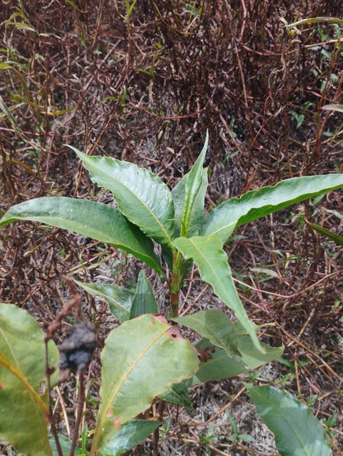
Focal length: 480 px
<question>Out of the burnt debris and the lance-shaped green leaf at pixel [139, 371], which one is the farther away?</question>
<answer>lance-shaped green leaf</answer>
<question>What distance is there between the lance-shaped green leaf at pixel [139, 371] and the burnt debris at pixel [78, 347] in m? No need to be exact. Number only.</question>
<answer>0.10</answer>
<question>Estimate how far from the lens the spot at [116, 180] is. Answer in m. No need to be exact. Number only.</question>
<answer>0.52</answer>
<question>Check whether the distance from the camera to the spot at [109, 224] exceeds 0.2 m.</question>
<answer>Yes.</answer>
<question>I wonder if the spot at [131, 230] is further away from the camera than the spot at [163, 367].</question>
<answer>Yes.</answer>
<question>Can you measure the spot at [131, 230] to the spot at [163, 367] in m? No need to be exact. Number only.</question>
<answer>0.15</answer>
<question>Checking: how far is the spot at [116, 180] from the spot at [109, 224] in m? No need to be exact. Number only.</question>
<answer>0.05</answer>
